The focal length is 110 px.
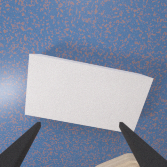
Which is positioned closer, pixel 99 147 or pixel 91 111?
pixel 91 111

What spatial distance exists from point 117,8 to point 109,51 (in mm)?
76

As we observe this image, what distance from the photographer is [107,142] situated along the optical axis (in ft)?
0.902

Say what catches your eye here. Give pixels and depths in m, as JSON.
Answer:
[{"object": "box", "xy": [84, 93], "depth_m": 0.191}]

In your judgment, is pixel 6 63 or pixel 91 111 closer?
pixel 91 111

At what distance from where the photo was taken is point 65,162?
289 mm

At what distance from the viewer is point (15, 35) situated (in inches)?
8.25

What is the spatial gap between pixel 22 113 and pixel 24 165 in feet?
0.505

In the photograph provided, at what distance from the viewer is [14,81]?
0.233 m

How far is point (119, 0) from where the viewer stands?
19.8 cm

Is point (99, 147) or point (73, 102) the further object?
point (99, 147)

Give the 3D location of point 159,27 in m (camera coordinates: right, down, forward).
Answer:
(0.140, -0.104, 0.211)

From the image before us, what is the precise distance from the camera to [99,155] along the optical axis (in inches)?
11.20

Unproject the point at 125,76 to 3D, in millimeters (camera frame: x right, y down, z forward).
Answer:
(69, -12, 185)

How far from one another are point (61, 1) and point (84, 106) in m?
0.192

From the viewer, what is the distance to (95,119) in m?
0.204

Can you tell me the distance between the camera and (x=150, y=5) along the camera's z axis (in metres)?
0.202

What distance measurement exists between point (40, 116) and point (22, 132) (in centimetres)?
10.9
